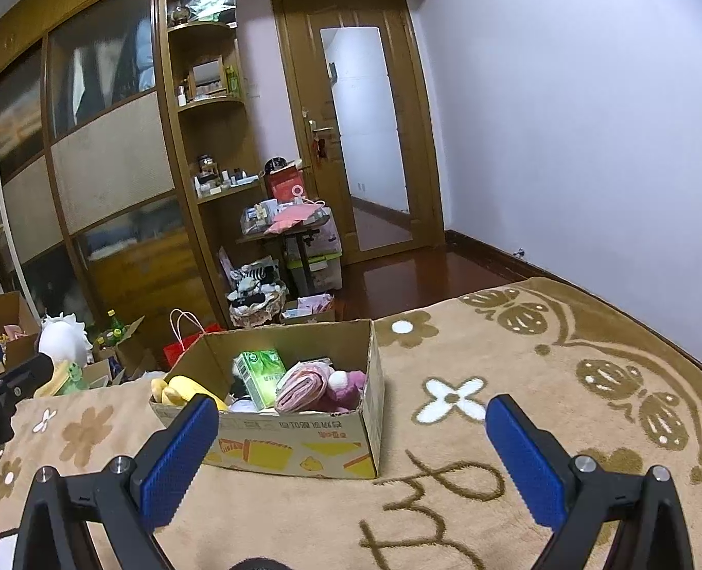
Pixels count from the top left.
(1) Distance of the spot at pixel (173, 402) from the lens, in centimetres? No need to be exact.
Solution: Close to 27 centimetres.
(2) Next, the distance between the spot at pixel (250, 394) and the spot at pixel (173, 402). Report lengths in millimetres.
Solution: roughly 93 millimetres
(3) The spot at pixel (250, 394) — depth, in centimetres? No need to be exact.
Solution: 34 centimetres.
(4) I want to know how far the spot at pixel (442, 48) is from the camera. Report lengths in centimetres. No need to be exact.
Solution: Its depth is about 153 centimetres.
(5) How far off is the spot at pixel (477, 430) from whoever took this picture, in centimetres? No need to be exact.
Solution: It's roughly 29 centimetres from the lens.
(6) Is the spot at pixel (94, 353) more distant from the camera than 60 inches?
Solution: no
